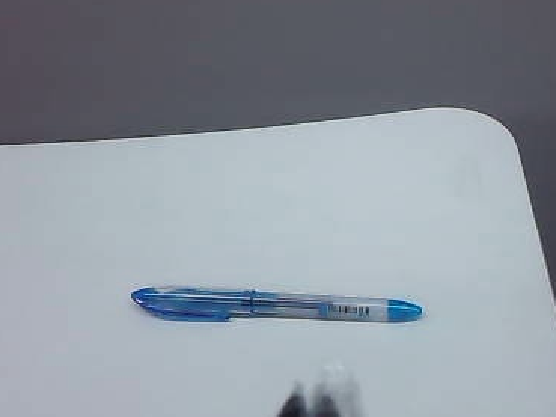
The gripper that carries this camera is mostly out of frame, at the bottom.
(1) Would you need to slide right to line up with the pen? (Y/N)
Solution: N.
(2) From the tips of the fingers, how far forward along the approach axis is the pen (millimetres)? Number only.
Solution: 197
